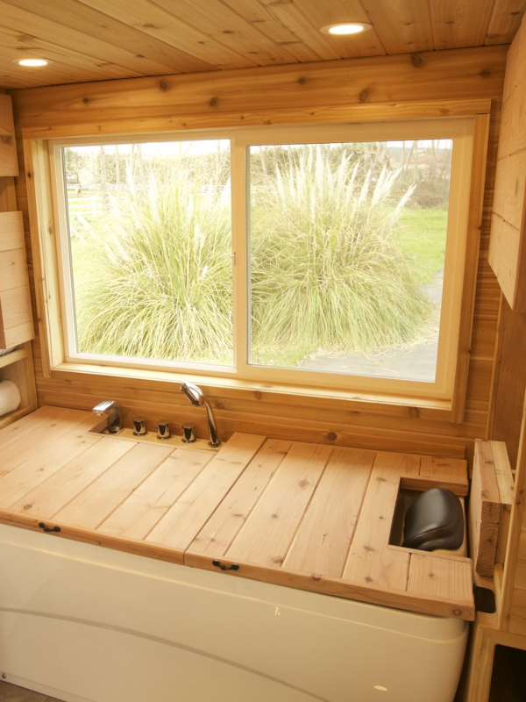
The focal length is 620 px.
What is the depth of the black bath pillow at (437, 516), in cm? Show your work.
Edges: (433, 488), (433, 551)
Real size ≈ 19.0 cm
Size in pixels = 551 − 488 = 63 px
Distance from the camera = focal length × real size ÷ size in pixels = 620 × 19.0 ÷ 63 = 187.0 cm
